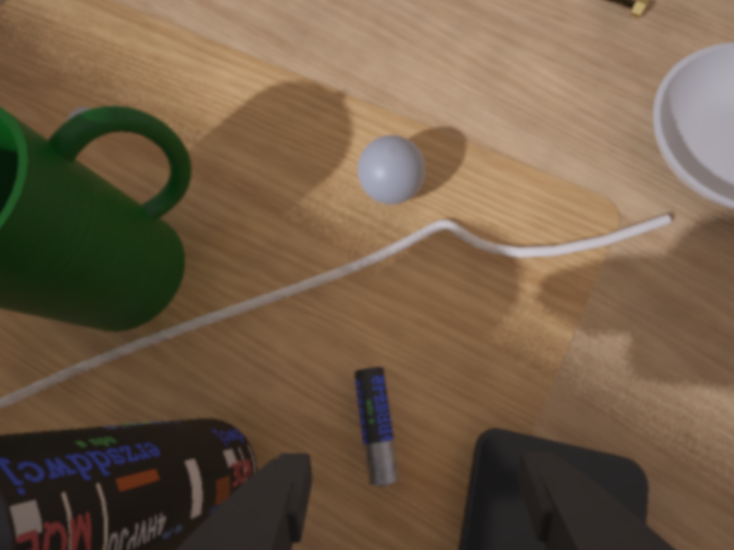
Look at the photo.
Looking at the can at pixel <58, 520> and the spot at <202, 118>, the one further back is the spot at <202, 118>.
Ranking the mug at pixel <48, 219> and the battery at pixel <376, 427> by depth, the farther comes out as the battery.
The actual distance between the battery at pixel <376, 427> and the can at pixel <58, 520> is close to 5 inches.
